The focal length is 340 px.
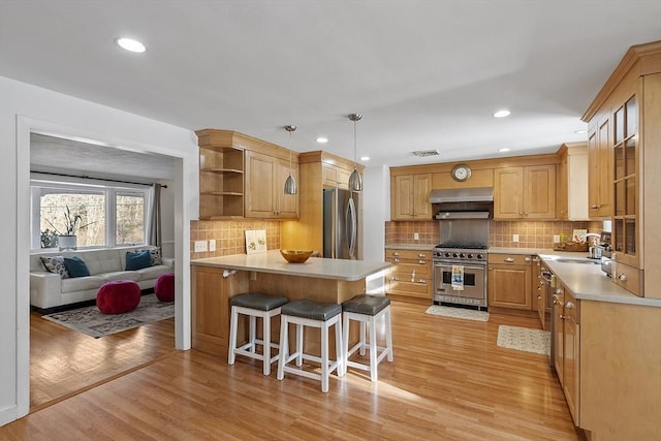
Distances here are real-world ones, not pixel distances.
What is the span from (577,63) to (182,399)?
352 cm

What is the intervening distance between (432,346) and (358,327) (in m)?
0.81

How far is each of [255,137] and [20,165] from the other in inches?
81.2

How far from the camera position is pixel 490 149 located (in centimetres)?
447

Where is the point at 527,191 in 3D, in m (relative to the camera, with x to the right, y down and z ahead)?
(2.88, -0.42, 4.97)

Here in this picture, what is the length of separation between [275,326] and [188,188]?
65.9 inches

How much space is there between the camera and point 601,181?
2.63 m

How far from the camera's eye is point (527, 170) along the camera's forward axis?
4.96 meters

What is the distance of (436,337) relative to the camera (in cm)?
387

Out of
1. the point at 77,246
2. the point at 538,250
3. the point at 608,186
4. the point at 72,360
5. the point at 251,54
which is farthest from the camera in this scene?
the point at 77,246

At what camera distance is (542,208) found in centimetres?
488

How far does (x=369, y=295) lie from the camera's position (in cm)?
323

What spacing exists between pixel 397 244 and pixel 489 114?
11.3 feet

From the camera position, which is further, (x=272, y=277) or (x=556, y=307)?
(x=272, y=277)

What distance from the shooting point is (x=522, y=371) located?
3.00 m

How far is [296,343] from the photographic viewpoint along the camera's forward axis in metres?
3.21

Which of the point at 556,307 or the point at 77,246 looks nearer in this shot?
the point at 556,307

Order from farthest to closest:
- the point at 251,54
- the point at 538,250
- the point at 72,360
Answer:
the point at 538,250 → the point at 72,360 → the point at 251,54

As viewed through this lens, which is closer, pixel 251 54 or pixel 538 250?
pixel 251 54

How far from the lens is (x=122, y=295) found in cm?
483

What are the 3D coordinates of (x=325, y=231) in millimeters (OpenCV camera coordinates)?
(-62, 152, 4527)

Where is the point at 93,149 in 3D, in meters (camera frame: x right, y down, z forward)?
(-3.13, -0.94, 4.49)

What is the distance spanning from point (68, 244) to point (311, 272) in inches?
215
